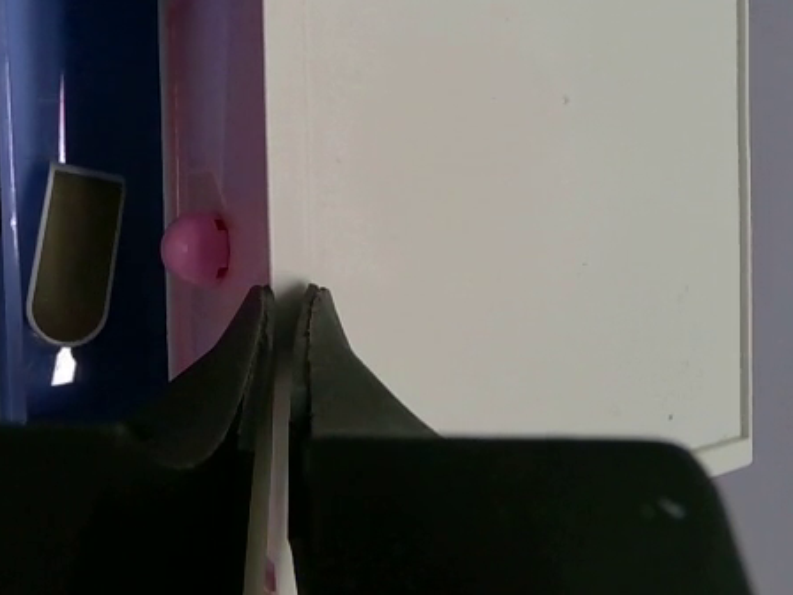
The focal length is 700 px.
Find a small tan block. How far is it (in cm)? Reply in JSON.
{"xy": [78, 255], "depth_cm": 26.8}
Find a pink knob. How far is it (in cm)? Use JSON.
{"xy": [197, 247], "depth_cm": 16.6}
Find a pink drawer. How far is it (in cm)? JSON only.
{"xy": [215, 92], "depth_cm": 16.6}
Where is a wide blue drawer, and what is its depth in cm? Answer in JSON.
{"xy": [91, 4], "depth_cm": 26.9}
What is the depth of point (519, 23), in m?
0.172
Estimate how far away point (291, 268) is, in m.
0.143
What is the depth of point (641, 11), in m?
0.194
